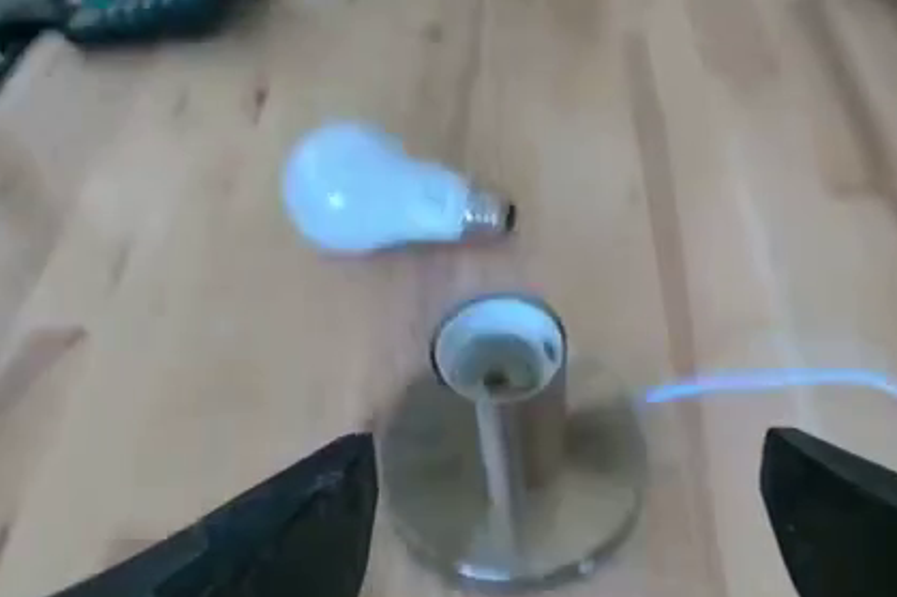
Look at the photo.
- gripper-frame up/down to the lightbulb (metres): 0.014 up
- gripper approach distance the lightbulb (metres): 0.222
- L/R of the lightbulb w.r.t. gripper: left
